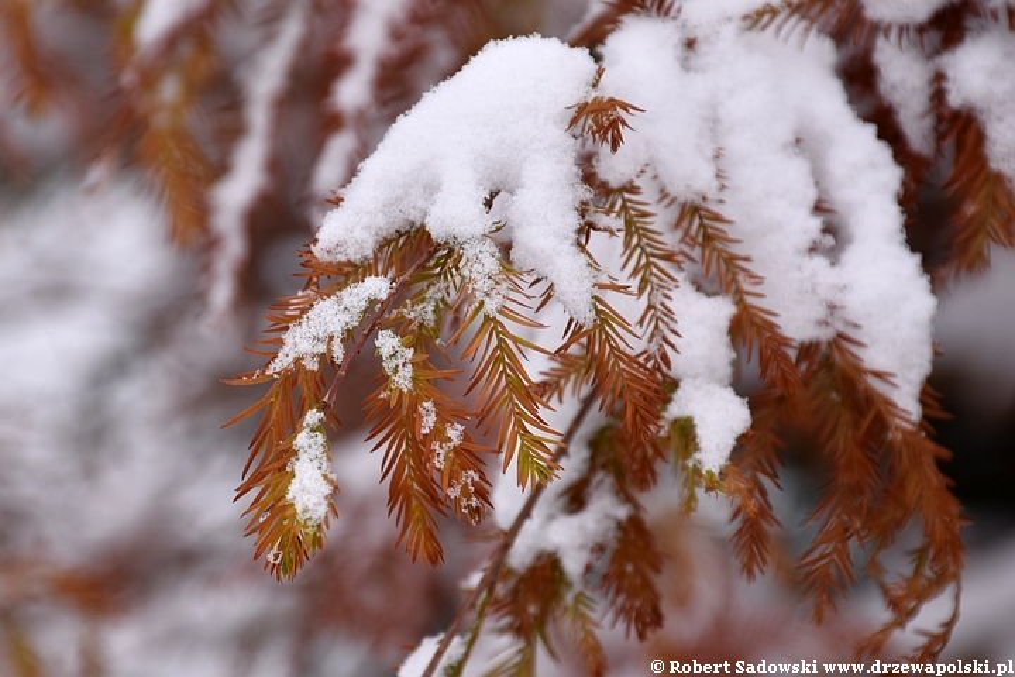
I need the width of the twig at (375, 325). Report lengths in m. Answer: It's about 0.002 metres across.
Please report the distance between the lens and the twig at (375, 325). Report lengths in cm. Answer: Roughly 18.8 centimetres.
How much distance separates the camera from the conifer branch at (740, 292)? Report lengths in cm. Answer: Approximately 23.0 centimetres.
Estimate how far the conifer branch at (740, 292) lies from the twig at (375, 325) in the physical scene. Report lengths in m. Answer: It's about 0.111 metres.
